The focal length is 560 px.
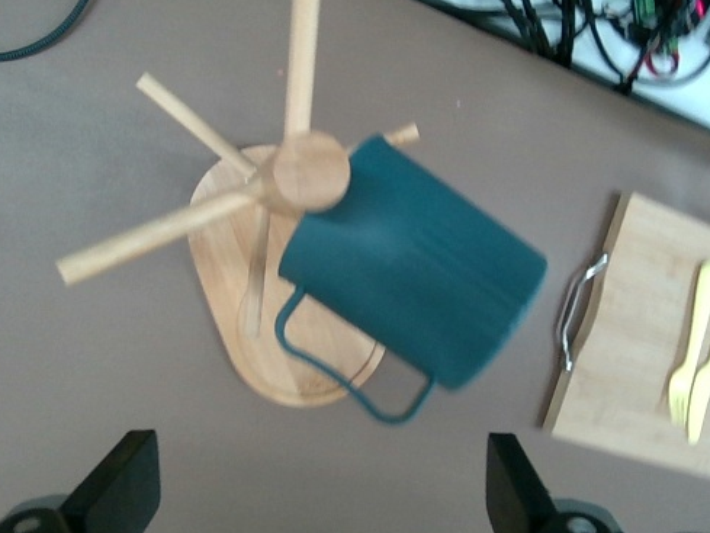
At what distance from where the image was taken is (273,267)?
45.7 cm

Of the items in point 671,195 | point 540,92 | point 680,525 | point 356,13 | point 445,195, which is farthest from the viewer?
point 680,525

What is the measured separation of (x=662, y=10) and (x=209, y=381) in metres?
0.527

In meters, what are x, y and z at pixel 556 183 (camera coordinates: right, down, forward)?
(0.188, -0.077, 0.520)

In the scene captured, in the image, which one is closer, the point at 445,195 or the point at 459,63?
the point at 445,195

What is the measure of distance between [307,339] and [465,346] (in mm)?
256

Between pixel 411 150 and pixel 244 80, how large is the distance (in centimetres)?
15.0

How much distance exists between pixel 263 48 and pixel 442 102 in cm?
15.7

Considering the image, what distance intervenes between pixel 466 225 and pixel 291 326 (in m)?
0.261

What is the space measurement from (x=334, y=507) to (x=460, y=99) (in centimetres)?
37.5

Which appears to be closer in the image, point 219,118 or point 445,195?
point 445,195

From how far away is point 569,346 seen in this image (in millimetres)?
537

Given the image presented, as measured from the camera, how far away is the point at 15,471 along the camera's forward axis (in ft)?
1.415

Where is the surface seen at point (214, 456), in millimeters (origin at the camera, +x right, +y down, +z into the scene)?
(-116, 157, 468)

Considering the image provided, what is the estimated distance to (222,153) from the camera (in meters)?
0.320

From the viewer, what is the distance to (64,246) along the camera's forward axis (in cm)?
42.5

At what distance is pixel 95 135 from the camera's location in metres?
0.422

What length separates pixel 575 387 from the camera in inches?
20.80

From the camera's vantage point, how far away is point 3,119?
1.332ft

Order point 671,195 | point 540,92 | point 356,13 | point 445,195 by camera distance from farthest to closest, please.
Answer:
point 671,195, point 540,92, point 356,13, point 445,195

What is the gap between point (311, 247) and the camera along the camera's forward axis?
233 mm

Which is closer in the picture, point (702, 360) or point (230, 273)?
point (230, 273)

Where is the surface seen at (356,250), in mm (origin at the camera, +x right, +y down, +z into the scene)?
(1, -7, 227)
